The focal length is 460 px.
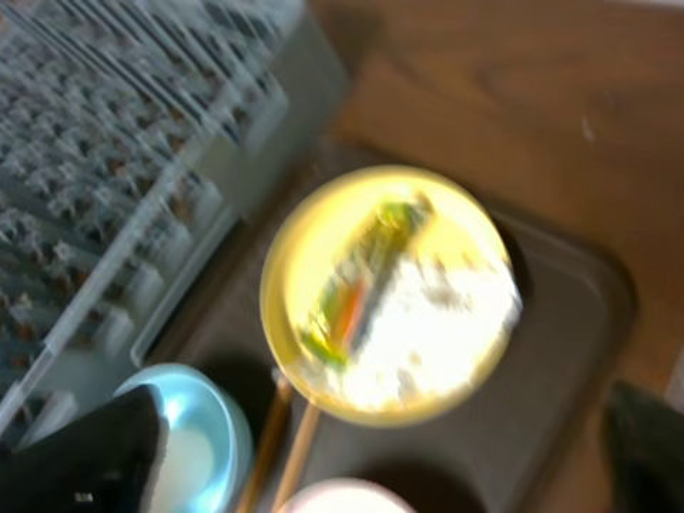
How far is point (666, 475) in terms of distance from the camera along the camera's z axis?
0.221 ft

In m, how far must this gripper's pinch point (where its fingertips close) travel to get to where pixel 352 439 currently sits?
0.256

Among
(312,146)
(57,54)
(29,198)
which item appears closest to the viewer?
(312,146)

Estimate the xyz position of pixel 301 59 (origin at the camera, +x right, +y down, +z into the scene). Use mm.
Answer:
(-32, -160, 375)

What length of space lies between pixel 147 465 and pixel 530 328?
277mm

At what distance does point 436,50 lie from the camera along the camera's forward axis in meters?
0.420

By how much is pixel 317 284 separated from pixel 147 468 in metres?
0.275

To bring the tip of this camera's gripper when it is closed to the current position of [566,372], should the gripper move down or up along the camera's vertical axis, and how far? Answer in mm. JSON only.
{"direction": "down", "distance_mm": 43}

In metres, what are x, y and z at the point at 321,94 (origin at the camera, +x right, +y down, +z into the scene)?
(-0.018, -0.143, 0.409)

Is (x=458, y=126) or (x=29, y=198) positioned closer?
(x=458, y=126)

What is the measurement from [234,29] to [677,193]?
37.2 centimetres

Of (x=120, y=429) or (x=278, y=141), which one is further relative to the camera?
(x=278, y=141)

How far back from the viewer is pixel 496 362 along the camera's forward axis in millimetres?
314

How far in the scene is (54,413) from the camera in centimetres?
35.1

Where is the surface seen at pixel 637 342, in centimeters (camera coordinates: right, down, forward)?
(19.4, 5.7, 29.0)

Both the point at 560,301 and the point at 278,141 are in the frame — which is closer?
the point at 560,301

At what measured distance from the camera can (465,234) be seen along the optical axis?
335 millimetres

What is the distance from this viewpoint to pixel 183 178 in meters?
0.344

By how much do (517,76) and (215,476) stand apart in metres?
0.399

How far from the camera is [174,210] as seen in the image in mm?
351

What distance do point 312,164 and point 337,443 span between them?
233 mm

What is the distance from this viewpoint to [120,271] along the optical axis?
0.340 meters

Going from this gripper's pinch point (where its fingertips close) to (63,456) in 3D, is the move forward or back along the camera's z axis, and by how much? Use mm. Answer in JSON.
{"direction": "back", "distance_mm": 22}

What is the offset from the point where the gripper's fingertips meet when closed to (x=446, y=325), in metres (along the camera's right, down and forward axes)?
(0.068, 0.014, 0.226)

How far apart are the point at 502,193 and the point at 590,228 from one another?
0.070 metres

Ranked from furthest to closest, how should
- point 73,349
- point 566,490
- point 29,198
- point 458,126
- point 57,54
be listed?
point 57,54
point 29,198
point 458,126
point 73,349
point 566,490

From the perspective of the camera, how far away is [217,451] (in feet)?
1.154
